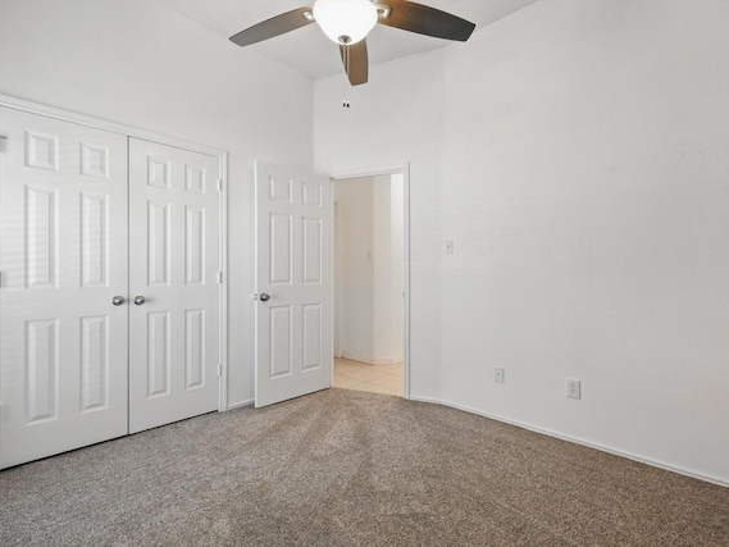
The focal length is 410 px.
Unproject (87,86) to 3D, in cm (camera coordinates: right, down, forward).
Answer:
(-170, -115, 254)

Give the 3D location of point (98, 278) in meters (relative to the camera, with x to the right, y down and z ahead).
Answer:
(-1.67, 0.03, 2.59)

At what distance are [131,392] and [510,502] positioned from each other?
7.90 feet

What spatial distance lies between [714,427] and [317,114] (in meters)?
3.74

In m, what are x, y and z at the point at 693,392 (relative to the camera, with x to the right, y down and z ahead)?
(1.77, 0.64, 2.18)

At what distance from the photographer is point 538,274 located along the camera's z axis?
2.81 m

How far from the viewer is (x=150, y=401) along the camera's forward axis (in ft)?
9.35

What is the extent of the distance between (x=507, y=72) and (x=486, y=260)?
138 cm

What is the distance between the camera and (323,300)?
3.80 m

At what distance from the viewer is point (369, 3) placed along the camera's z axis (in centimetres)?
164

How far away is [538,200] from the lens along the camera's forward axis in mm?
2803

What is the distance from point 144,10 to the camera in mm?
2760

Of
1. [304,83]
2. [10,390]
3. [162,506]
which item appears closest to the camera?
[162,506]

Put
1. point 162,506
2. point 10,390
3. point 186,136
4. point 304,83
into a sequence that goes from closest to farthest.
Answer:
point 162,506 < point 10,390 < point 186,136 < point 304,83

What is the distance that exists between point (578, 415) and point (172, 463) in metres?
2.49

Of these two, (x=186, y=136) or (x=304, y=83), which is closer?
(x=186, y=136)

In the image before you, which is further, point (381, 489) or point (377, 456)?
point (377, 456)

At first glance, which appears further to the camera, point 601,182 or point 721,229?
point 601,182

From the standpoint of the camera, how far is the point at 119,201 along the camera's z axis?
2.67 meters

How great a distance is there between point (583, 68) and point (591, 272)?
130 centimetres

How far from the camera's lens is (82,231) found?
2520mm

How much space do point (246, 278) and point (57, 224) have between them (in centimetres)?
133

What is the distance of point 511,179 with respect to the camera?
2.94m
